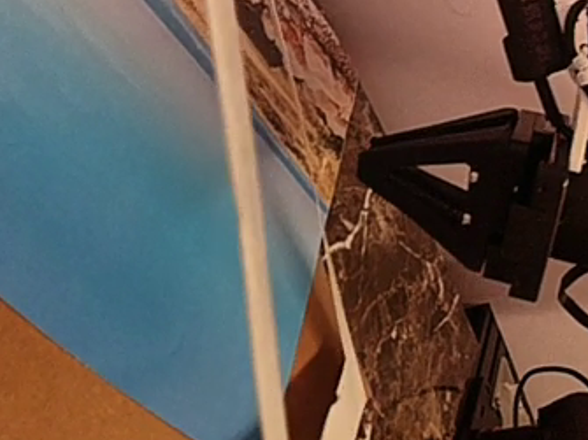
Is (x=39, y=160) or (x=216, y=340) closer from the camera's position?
(x=39, y=160)

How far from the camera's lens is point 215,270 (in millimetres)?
311

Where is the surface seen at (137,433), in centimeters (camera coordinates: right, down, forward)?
(-6.6, 9.1, 23.9)

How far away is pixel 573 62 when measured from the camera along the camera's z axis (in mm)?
243

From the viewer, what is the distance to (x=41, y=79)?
0.818 feet

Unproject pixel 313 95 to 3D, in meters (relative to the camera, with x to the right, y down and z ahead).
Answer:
(0.015, -0.096, 0.461)

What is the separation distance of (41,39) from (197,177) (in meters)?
0.111

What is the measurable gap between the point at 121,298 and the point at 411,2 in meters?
0.448

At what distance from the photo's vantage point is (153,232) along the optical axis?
283mm

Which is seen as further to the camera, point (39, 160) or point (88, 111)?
point (88, 111)

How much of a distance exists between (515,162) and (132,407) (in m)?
0.196

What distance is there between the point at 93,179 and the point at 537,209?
0.637 ft

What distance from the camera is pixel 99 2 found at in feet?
0.960

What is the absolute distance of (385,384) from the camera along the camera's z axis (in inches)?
16.85

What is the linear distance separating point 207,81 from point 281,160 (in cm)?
7.4

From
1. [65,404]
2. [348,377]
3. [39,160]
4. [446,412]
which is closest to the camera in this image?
[65,404]

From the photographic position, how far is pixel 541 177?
0.778ft

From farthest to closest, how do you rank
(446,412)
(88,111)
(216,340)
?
(446,412) > (216,340) > (88,111)

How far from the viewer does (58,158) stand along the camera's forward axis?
247mm

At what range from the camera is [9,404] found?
0.643 ft

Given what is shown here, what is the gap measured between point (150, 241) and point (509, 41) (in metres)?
0.187

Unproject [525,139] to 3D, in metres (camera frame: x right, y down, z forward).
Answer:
(0.102, -0.036, 0.250)

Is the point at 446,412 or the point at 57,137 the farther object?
the point at 446,412
